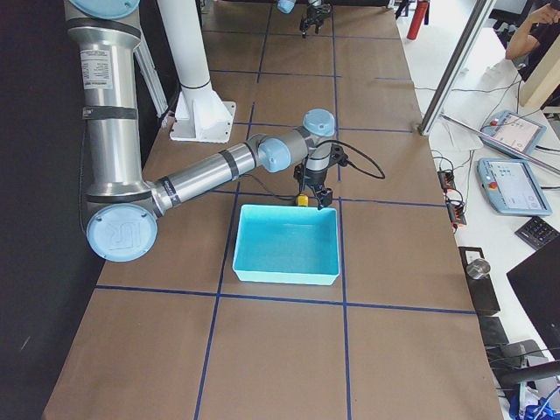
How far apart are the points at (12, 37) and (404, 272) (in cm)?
122.7
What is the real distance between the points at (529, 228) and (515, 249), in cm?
12.1
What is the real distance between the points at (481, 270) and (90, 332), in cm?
125.5
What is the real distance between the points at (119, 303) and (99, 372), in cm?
19.4
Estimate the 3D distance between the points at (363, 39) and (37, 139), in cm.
174.2
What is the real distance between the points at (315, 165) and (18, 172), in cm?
73.5
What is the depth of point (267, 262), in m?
1.08
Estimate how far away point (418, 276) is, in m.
1.06
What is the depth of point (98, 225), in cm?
56.8
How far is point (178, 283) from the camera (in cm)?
104.7
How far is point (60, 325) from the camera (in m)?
1.03
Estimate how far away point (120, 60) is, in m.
0.56
